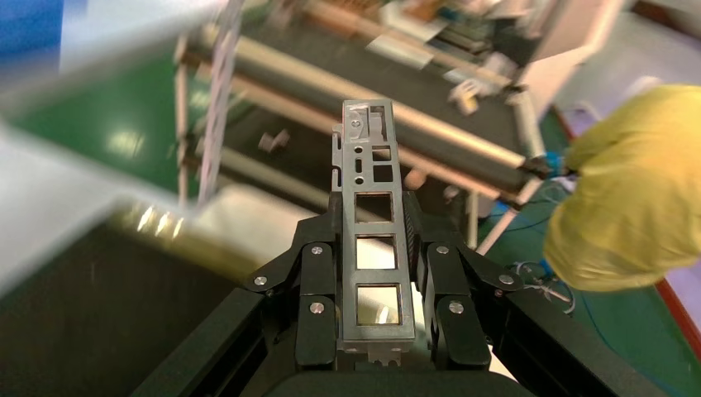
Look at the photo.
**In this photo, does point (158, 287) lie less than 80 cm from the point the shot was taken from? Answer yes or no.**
Yes

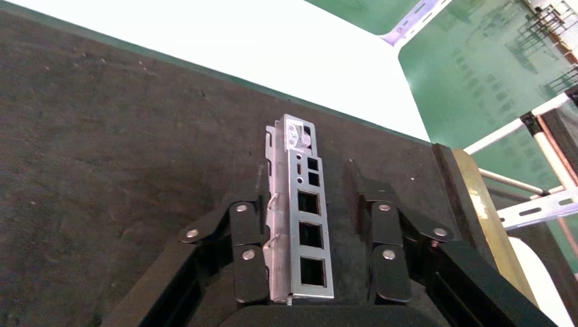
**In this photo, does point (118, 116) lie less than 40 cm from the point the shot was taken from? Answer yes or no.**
Yes

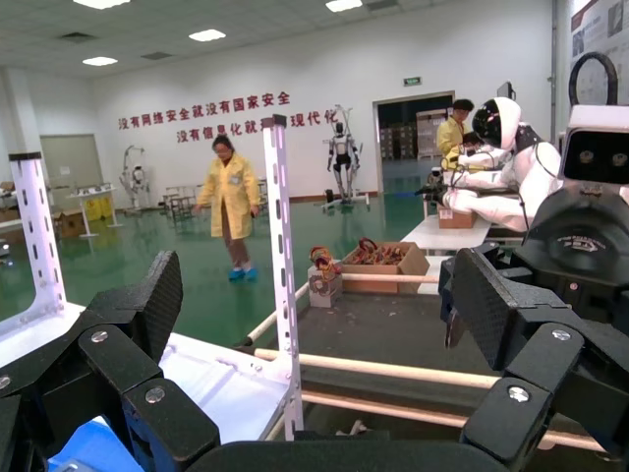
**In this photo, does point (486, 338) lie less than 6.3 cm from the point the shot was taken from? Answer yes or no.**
No

